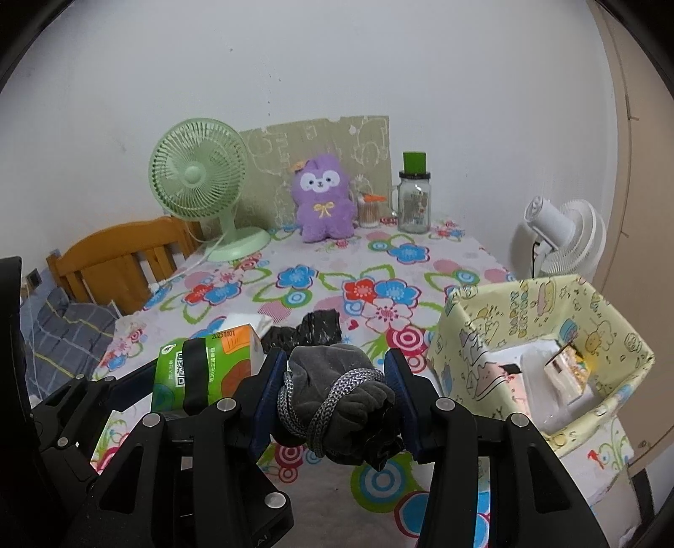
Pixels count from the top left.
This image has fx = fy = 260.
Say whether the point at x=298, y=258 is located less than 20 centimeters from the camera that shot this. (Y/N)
N.

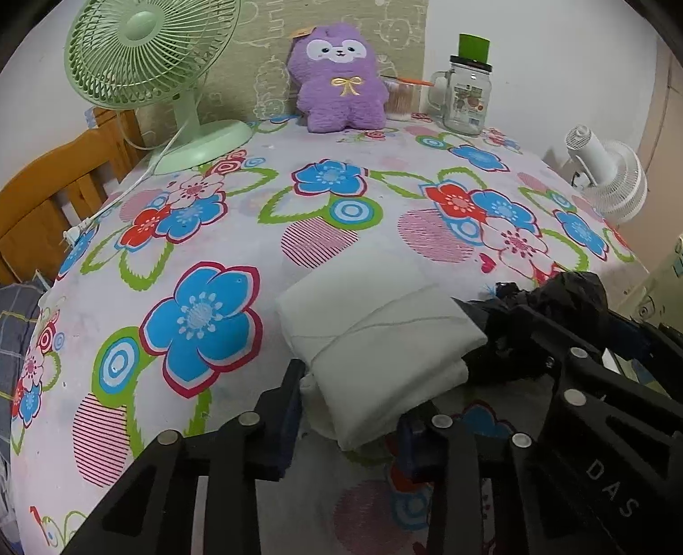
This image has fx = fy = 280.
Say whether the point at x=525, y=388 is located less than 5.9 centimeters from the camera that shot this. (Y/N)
N.

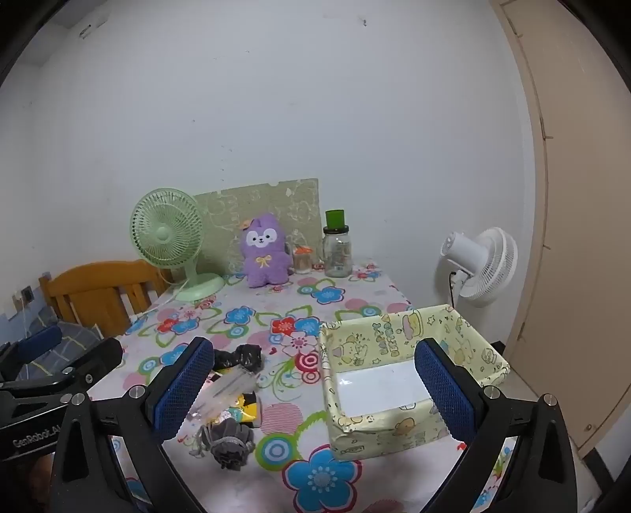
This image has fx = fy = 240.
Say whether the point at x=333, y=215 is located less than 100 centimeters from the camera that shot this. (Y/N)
Y.

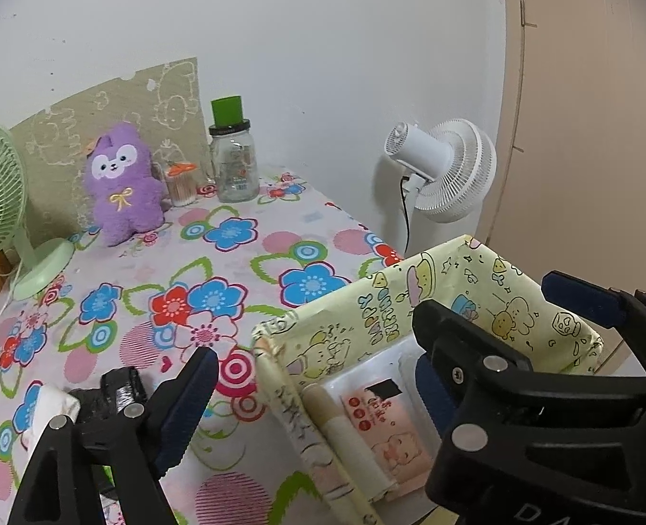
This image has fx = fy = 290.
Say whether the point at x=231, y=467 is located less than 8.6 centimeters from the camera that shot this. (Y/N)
N.

